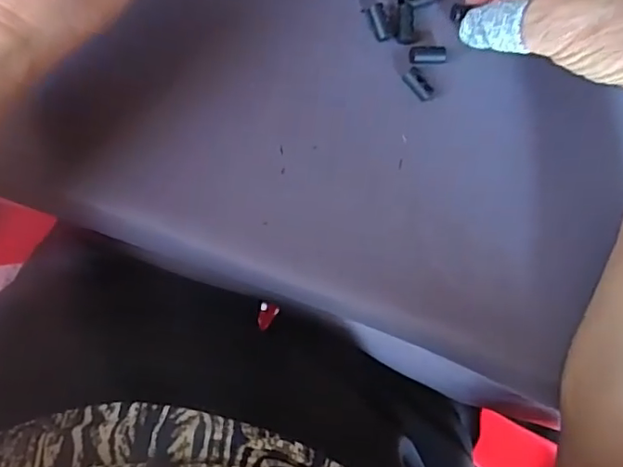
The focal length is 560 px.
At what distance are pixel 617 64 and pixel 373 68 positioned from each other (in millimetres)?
114

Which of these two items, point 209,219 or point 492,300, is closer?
point 209,219

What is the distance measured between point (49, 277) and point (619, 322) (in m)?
0.341

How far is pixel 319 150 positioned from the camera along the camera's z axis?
0.999 feet

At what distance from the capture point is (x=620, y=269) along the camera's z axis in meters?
0.293

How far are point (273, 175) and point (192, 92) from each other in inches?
2.35

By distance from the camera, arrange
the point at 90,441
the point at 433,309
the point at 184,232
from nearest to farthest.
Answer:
1. the point at 90,441
2. the point at 184,232
3. the point at 433,309

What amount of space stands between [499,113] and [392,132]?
62mm

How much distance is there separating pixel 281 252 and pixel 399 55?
125 millimetres

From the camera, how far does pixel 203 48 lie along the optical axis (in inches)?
11.77

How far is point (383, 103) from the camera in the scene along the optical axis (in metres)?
0.312

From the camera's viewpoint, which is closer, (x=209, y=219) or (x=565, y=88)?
(x=209, y=219)

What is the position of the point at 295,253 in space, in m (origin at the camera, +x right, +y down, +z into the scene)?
(-0.009, 0.011, 0.298)

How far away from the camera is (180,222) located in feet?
0.930

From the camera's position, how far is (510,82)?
32.5 centimetres

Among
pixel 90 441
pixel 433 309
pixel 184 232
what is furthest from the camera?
pixel 433 309

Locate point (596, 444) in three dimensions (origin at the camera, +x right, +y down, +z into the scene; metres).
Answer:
(0.149, 0.111, 0.298)

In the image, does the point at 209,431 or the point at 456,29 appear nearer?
the point at 209,431

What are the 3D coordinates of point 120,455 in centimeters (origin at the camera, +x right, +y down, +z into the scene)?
(-8.9, 10.4, 24.8)

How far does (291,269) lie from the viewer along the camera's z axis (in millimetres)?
299

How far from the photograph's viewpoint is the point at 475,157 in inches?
12.68

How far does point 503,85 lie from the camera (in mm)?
325

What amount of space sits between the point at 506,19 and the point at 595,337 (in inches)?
6.59
